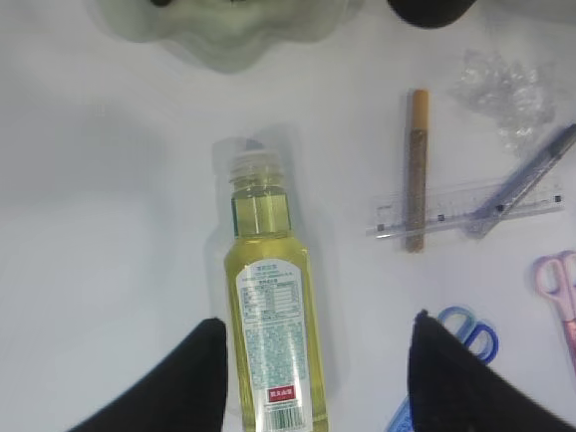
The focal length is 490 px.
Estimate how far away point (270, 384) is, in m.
0.32
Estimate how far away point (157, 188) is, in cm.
37.7
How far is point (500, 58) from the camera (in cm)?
41.3
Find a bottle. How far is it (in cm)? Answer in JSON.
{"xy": [275, 320], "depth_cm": 32.4}
